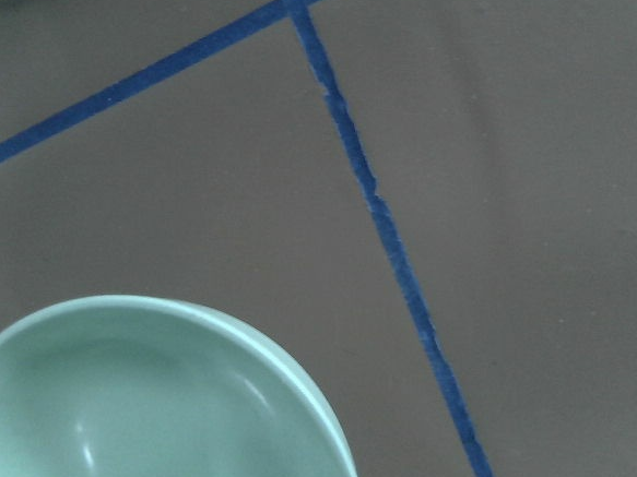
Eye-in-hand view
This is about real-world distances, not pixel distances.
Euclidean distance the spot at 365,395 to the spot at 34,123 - 24.0 cm
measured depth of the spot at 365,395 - 28.5 cm
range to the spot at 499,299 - 26.2 cm
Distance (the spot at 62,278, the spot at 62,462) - 13.6 cm
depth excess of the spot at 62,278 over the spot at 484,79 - 5.9 cm
